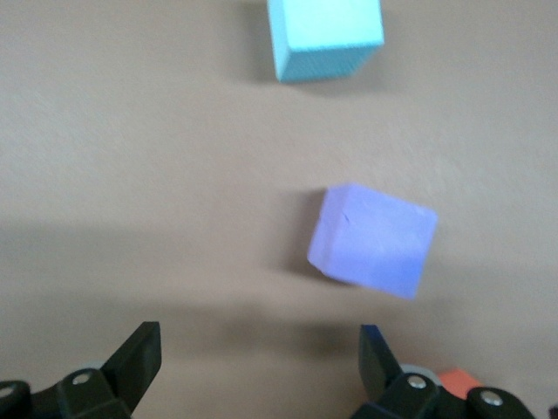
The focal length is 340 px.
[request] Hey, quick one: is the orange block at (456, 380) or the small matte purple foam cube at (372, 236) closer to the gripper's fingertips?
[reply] The small matte purple foam cube.
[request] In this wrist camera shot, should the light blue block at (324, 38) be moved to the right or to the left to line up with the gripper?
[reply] Left.
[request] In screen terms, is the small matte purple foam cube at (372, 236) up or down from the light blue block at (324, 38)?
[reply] Down.
